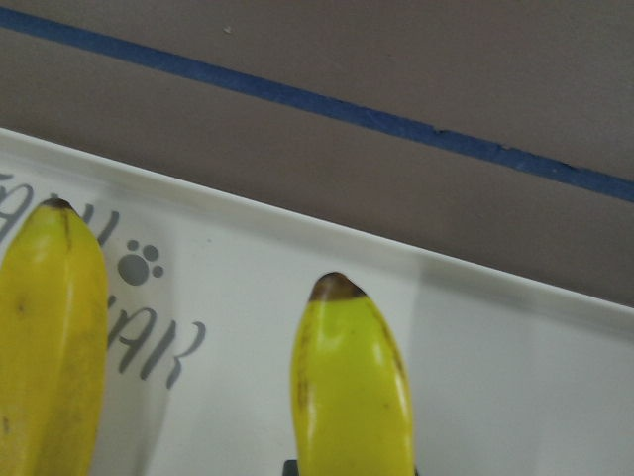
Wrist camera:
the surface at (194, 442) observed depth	19 cm.
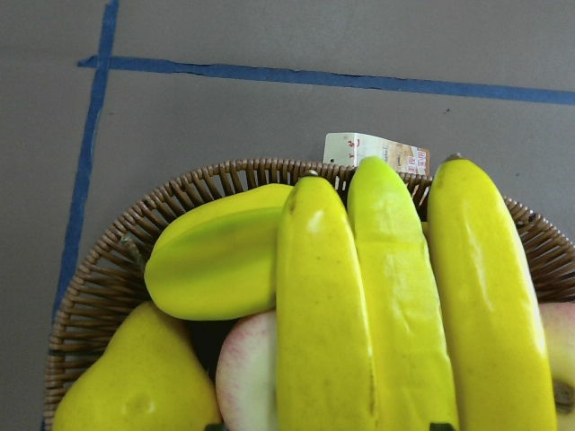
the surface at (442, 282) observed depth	17 cm.
